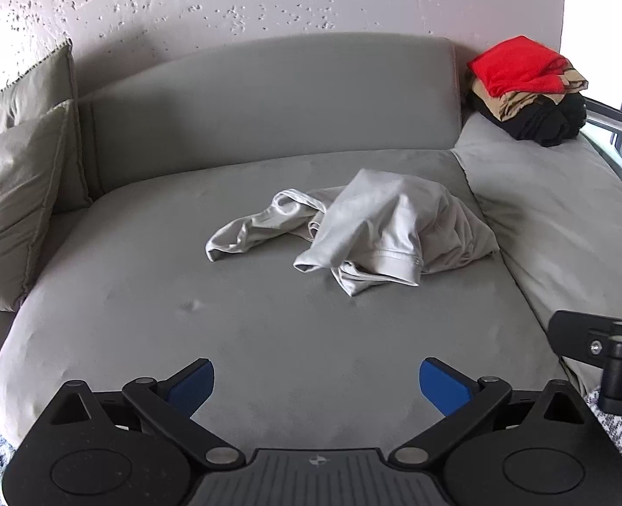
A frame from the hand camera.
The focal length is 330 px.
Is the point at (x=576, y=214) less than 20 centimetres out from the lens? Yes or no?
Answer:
no
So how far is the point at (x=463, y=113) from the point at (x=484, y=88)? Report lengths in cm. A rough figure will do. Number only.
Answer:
9
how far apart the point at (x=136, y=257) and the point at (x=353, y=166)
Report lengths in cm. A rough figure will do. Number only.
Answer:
39
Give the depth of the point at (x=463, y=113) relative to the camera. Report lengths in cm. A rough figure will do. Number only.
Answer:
61
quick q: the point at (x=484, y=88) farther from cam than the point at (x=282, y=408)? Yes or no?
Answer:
yes
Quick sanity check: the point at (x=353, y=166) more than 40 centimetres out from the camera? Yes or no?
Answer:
yes
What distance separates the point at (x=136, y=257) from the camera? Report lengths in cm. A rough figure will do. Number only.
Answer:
45
